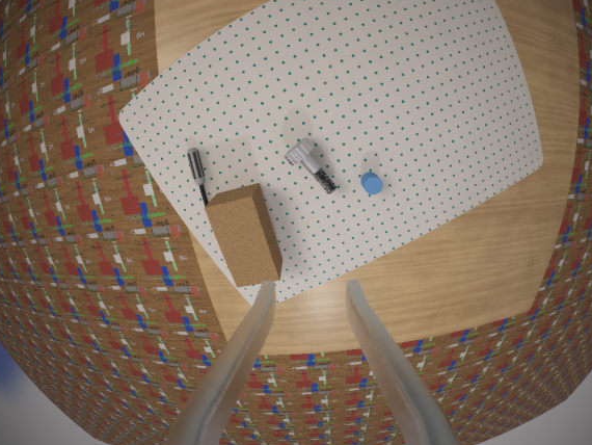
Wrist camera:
> What distance separates the point at (85, 132) from the camera? Measure in inches. Digits only.
36
> Find the distance between the box @ (245, 235) and the camera. Measure in inches. Digits only.
13
> Give the depth of the cylinder @ (371, 183) relative to the camera. Measure in inches. Digits only.
13
> Could you estimate how far the screwdriver @ (197, 172) is from the camera? Measure in inches. Digits only.
14
> How distant is the bolt @ (310, 163) from the box @ (245, 235)? Measure in inches. Digits only.
5
> Quick one: the point at (20, 300) nearer the lens than the point at (137, 107)? Answer yes or no.
No.
